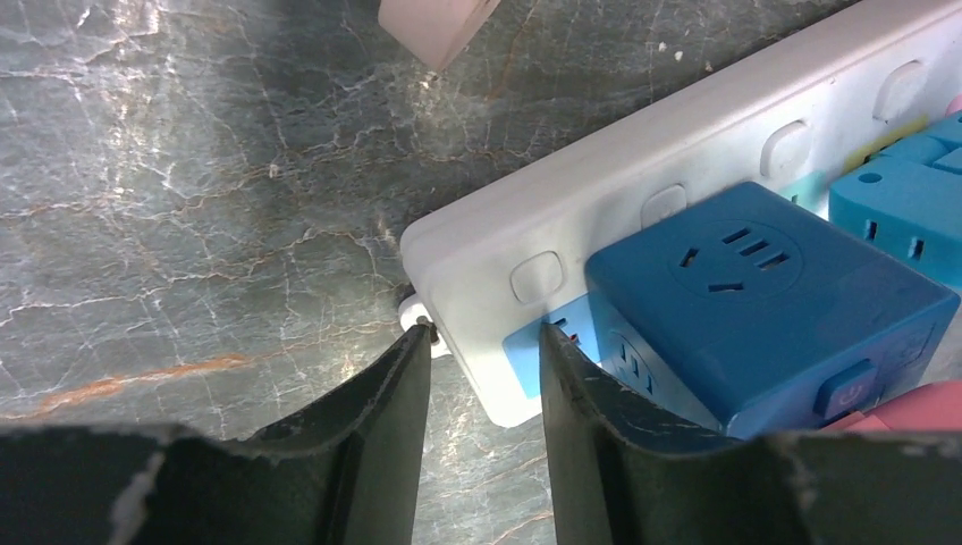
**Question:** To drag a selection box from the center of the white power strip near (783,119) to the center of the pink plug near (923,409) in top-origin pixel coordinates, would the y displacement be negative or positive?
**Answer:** positive

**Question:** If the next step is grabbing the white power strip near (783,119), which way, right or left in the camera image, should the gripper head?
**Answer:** right

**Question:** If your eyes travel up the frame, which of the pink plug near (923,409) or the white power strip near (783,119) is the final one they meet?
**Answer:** the white power strip

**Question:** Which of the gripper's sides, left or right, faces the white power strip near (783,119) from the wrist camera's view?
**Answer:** right

